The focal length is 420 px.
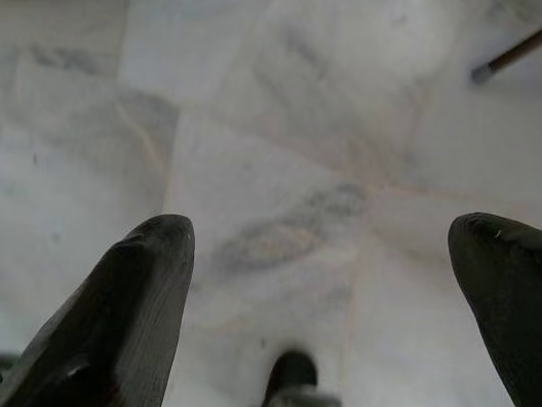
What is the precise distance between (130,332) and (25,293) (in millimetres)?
755

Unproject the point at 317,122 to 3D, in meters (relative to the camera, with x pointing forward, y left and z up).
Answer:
(0.708, -0.079, 0.137)

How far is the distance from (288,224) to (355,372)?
0.832 feet

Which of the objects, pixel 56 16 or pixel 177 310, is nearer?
pixel 177 310

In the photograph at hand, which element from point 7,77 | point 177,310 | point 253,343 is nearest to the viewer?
point 177,310

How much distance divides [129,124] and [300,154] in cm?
30.1

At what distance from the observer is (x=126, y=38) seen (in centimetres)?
77.1

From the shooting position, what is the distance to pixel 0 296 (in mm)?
693

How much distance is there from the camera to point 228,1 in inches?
29.70

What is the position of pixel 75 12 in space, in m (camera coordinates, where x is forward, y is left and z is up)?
(0.810, 0.390, 0.379)

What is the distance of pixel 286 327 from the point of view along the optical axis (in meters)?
0.663

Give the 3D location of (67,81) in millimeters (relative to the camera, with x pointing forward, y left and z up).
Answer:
(763, 382, 228)

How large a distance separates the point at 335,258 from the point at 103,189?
0.406 m

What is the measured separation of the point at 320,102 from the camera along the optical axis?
712 millimetres

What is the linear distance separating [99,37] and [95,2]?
0.285 ft

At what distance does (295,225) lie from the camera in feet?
2.250

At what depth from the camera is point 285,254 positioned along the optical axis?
68.0 centimetres

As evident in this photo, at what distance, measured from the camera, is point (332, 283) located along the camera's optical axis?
0.676m

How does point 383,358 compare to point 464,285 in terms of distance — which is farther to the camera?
point 383,358

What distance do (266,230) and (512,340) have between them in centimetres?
60.7

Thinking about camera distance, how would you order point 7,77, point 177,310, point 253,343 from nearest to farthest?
point 177,310 → point 253,343 → point 7,77

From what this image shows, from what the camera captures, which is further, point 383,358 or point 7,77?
point 7,77

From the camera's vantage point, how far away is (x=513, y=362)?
80 mm
